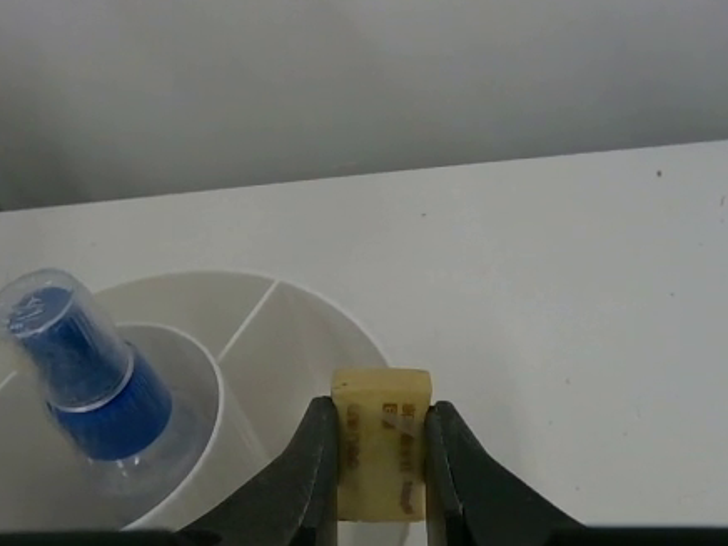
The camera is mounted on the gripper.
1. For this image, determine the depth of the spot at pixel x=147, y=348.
That's 6.7 in.
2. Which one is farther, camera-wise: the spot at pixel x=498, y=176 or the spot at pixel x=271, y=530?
My answer is the spot at pixel x=498, y=176.
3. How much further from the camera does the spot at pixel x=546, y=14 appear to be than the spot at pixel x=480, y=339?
It's 5.1 in deeper.
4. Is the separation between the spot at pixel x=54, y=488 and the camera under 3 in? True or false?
false
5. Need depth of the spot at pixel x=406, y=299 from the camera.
About 12.8 in.
